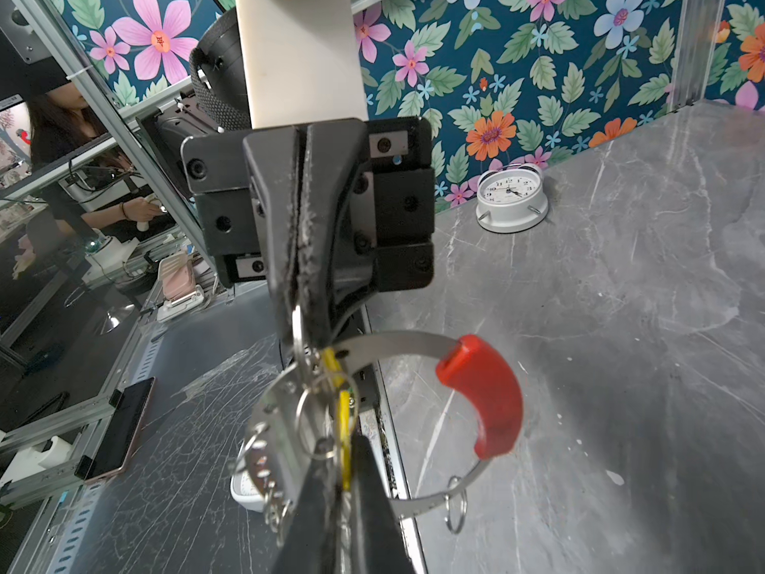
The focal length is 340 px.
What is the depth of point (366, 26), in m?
0.588
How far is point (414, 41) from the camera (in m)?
0.609
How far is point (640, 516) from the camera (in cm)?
28.8
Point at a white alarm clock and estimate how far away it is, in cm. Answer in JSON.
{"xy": [511, 200], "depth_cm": 57.8}
